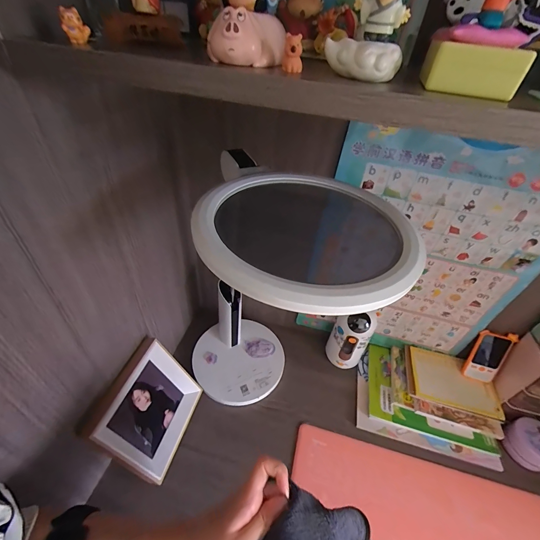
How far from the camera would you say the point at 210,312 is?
2.480 feet

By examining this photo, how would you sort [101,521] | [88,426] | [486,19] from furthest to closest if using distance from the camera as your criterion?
[88,426]
[101,521]
[486,19]

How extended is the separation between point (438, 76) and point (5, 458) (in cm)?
51.6

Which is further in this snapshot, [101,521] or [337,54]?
[101,521]

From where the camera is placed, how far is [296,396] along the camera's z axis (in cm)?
63.6

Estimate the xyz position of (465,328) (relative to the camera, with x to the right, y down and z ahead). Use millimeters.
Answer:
(421, 126, 620)

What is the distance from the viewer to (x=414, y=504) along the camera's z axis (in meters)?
0.51

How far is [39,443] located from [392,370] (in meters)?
0.66

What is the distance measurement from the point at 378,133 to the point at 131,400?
0.59m

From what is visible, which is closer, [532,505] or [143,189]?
[143,189]

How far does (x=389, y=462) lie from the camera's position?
559 mm

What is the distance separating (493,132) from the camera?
172 millimetres

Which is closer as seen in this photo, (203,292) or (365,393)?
(365,393)

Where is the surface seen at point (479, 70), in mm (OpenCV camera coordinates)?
(125, -120, 172)

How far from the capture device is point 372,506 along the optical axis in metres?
0.50

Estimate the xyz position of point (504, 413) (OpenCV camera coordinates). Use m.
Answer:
(0.488, 0.298, 0.601)

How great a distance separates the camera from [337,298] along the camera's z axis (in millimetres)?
200

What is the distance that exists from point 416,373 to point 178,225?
2.007 ft

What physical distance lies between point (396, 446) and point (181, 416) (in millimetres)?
434

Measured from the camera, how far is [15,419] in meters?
0.31

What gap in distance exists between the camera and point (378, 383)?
0.66 m

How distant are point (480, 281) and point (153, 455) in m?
0.68

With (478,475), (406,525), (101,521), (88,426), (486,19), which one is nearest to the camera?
(486,19)
